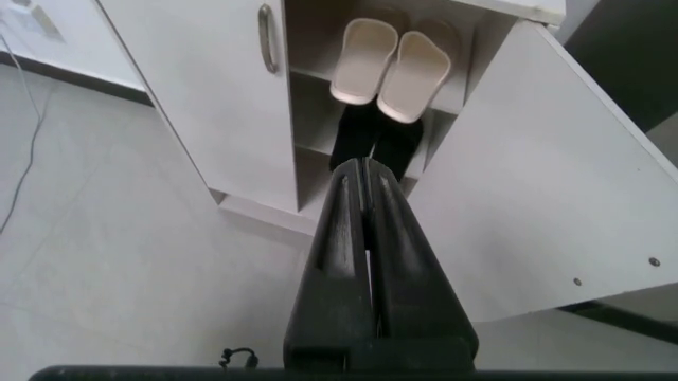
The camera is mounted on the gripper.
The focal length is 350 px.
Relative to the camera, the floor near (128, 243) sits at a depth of 104 cm.
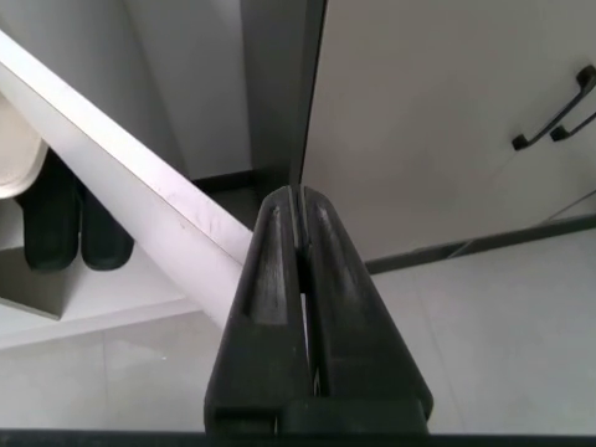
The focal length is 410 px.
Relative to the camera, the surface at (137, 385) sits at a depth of 84 cm.
